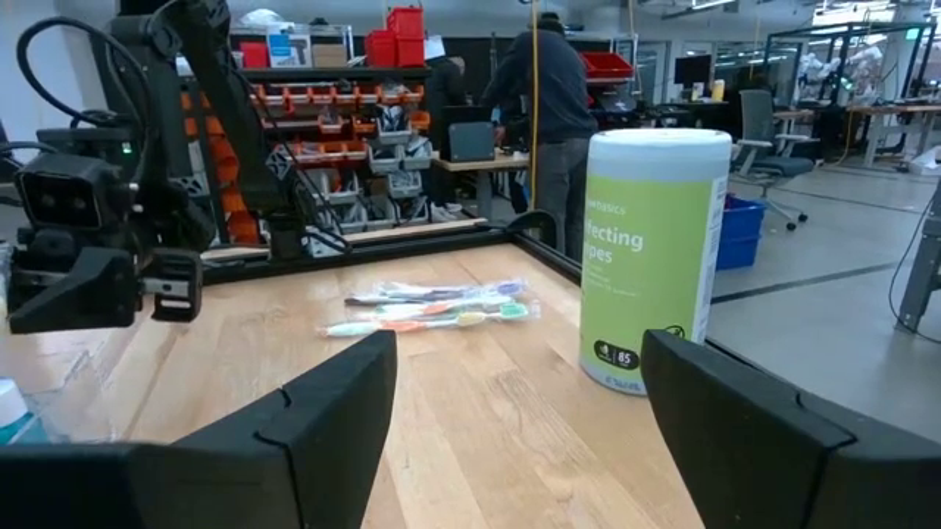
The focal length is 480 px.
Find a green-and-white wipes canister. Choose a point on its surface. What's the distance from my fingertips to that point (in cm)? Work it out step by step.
Where the fingertips would meet: pixel (516, 349), depth ≈ 10.9 cm
Green-and-white wipes canister: pixel (657, 168), depth ≈ 33.6 cm
Ahead = object depth - fingertip depth = 33.6 - 10.9 = 22.7 cm
Right of the fingertips ≈ 12.2 cm
Down from the fingertips ≈ -8.9 cm
Straight-line distance = √(ahead² + right² + down²) = √(22.7² + 12.2² + (-8.9)²) = 27.3 cm
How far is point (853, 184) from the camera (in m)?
5.033
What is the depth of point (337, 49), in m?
2.115
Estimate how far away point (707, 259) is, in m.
0.367
